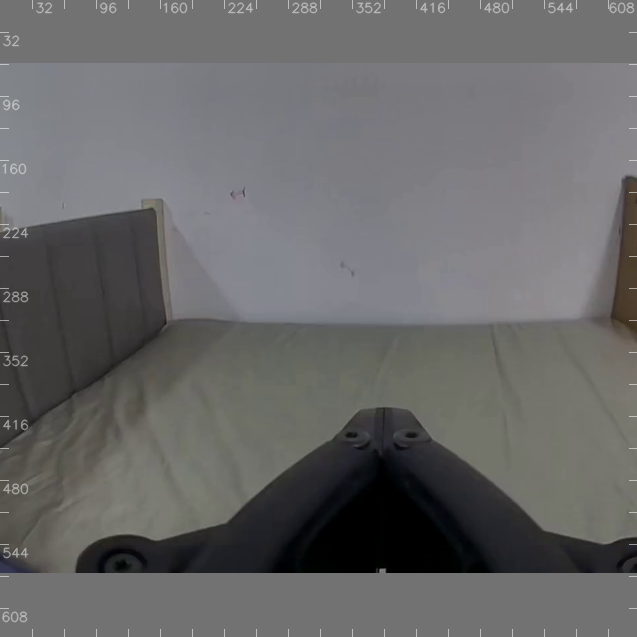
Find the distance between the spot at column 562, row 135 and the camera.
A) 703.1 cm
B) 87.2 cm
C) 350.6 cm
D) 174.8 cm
B
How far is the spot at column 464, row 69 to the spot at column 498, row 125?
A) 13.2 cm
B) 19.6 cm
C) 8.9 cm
B
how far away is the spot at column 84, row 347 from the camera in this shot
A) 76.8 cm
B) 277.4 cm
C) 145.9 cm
A
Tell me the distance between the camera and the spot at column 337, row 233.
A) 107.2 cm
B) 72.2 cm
A
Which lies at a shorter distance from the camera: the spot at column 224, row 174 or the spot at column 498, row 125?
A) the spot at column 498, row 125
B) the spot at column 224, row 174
A
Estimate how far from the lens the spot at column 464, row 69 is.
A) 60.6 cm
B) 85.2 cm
B
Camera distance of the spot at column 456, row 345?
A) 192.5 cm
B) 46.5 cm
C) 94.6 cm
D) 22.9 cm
C
